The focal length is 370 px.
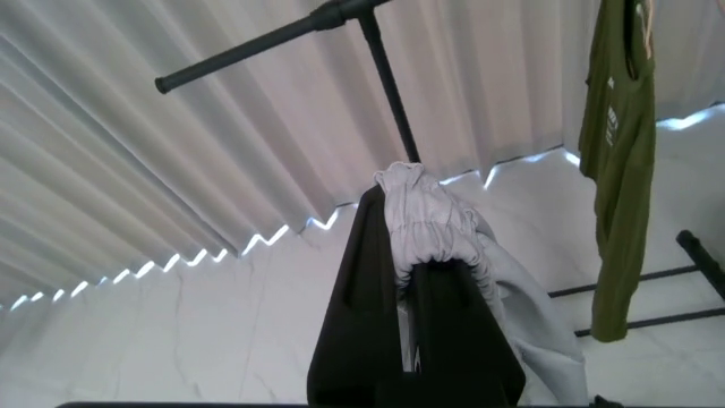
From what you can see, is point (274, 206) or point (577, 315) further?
point (274, 206)

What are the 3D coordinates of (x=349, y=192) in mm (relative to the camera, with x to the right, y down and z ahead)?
(-53, -65, 1843)

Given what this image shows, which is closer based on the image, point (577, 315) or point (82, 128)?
point (577, 315)

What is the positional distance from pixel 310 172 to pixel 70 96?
952mm

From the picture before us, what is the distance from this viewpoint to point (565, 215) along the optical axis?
4.671ft

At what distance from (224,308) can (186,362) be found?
27.4 cm

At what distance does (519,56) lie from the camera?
1303mm

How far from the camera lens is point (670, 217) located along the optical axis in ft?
4.19

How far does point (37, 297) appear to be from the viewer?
7.982 feet

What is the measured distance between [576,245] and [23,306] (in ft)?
10.70

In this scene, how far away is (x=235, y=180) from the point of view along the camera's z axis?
66.59 inches

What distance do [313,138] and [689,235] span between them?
1.38 m

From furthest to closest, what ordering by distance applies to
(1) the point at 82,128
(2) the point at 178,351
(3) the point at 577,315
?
(2) the point at 178,351 → (1) the point at 82,128 → (3) the point at 577,315

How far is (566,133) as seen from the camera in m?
1.53

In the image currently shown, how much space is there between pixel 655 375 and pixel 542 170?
0.85 meters

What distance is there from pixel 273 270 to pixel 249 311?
22.2cm

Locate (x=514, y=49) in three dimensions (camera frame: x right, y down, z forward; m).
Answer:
(0.543, -0.547, 1.284)

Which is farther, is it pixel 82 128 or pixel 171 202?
pixel 171 202

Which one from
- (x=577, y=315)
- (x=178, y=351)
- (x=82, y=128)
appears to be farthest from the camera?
(x=178, y=351)

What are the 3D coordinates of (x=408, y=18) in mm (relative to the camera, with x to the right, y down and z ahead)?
(159, -614, 1206)

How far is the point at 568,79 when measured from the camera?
1360 mm

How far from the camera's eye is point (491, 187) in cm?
164.3

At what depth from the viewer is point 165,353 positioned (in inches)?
68.03
